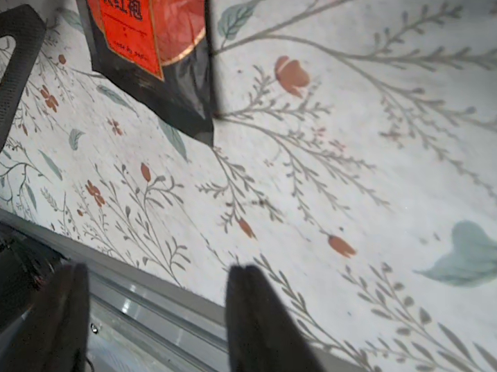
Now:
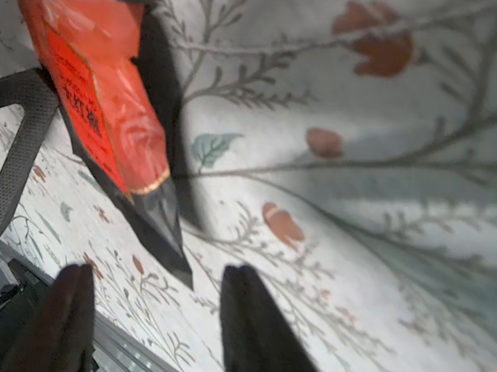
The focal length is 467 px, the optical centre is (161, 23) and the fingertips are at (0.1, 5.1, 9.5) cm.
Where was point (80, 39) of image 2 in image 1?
out of view
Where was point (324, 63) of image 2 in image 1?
out of view
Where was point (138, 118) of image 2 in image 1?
out of view
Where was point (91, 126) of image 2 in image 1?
[130, 14]
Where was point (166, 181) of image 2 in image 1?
[199, 45]
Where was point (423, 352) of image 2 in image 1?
[396, 157]
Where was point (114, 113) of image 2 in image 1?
out of view
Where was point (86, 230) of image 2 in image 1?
[94, 153]
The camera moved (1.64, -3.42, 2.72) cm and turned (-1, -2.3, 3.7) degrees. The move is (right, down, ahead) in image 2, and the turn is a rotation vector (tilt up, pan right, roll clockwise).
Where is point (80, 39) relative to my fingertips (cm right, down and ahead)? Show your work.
In image 1: out of view, so can't triangulate
Depth ≈ 12.3 cm
Right of the camera = (x − centre x) × depth / focal length = (80 − 161) × 12.3 / 467 = -2.1 cm
Down from the camera = (y − centre y) × depth / focal length = (39 − 23) × 12.3 / 467 = 0.4 cm
From the fingertips = (right, down, depth) − fingertips = (-2.1, 0.4, 12.3) − (0.1, 5.1, 9.5) = (-2.2, -4.7, 2.8) cm
Between the fingers? no
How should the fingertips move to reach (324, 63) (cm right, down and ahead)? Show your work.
In image 1: out of view, so can't triangulate
Depth ≈ 7.7 cm
Right of the camera = (x − centre x) × depth / focal length = (324 − 161) × 7.7 / 467 = 2.7 cm
Down from the camera = (y − centre y) × depth / focal length = (63 − 23) × 7.7 / 467 = 0.7 cm
From the fingertips = (right, down, depth) − fingertips = (2.7, 0.7, 7.7) − (0.1, 5.1, 9.5) = (2.6, -4.4, -1.8) cm
Between the fingers? no
